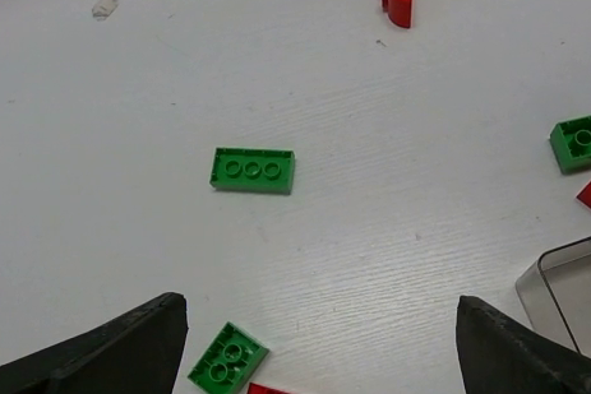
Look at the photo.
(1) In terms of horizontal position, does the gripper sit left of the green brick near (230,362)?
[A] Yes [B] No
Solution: B
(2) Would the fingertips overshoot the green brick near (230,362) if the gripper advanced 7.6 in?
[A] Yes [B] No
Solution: A
